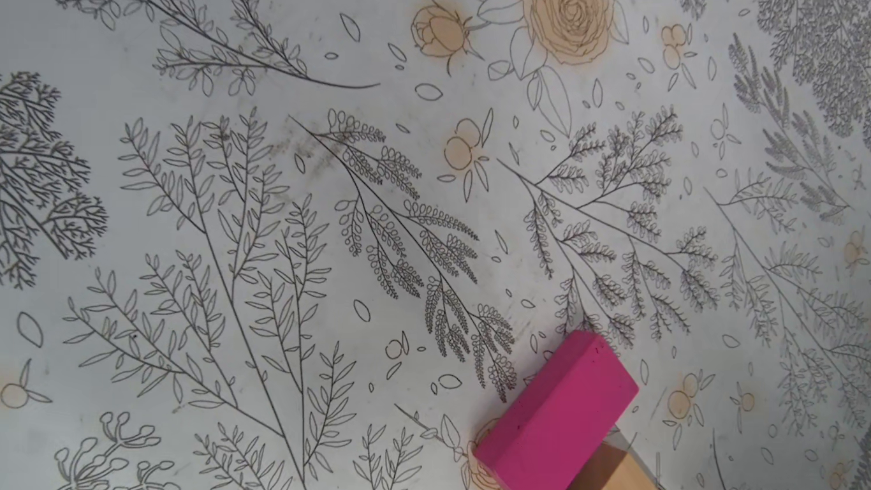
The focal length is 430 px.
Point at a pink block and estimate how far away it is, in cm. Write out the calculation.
Location: (547, 436)
Edges: (505, 489), (616, 355)
Size in the image = √((616 - 505)² + (489 - 355)²) = 174 px
Real size ≈ 6.1 cm
Distance = focal length × real size / size in the image = 430 × 6.1 / 174 = 15.1 cm
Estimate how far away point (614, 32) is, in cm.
16.9
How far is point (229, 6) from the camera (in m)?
0.126
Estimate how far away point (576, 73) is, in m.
0.164
